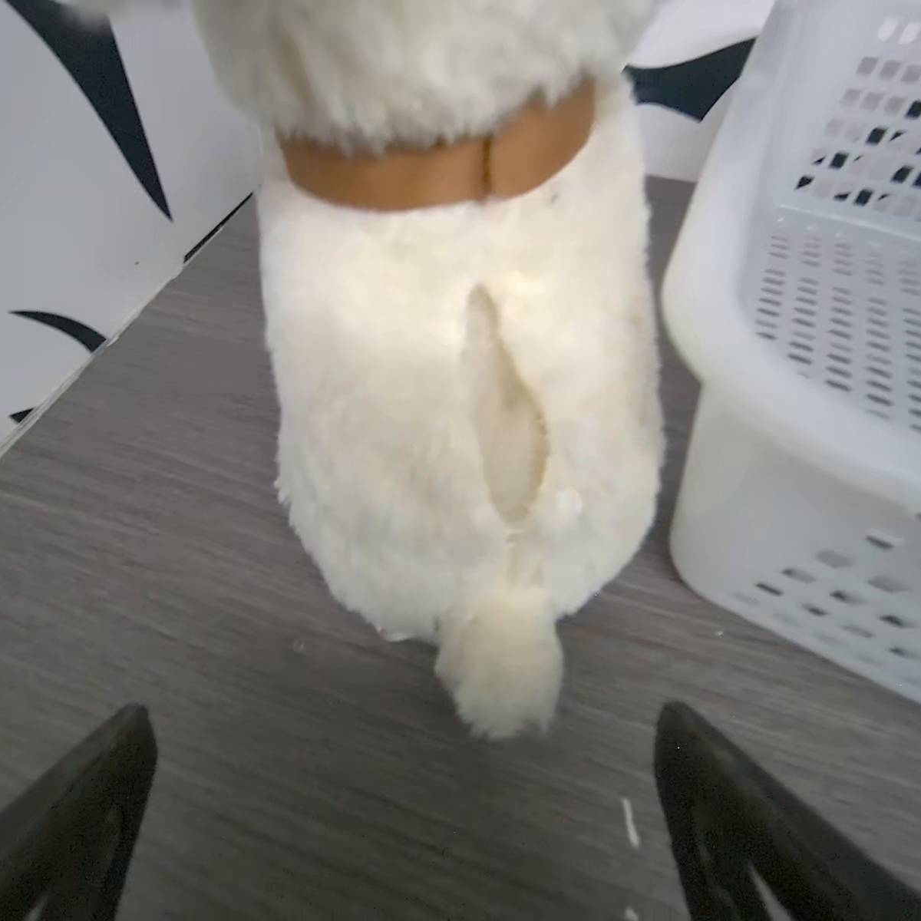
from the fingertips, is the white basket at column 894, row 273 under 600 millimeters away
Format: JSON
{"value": true}

